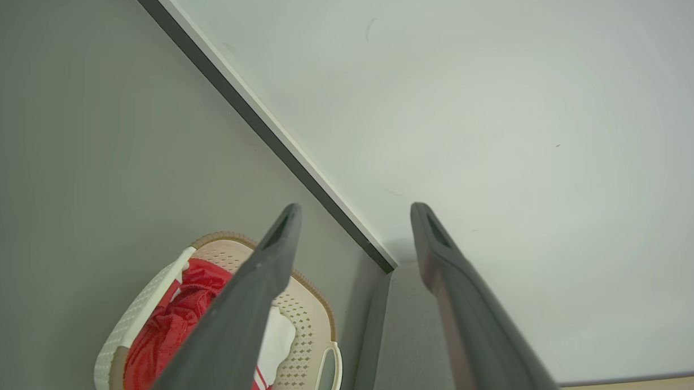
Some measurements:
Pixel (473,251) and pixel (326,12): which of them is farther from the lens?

pixel (473,251)

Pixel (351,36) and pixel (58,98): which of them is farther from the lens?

pixel (351,36)

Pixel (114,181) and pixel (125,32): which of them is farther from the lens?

pixel (125,32)

